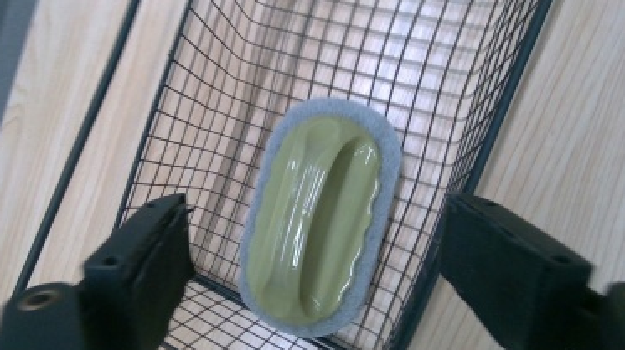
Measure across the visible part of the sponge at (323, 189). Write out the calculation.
Real size ≈ 13.3 cm
Edge pixels: (289, 331), (346, 101)
Apparent size = sqrt((346 - 289)^2 + (331 - 101)^2) = 237 px
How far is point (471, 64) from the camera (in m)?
0.202
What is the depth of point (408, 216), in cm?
21.0
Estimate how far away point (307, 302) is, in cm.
19.2
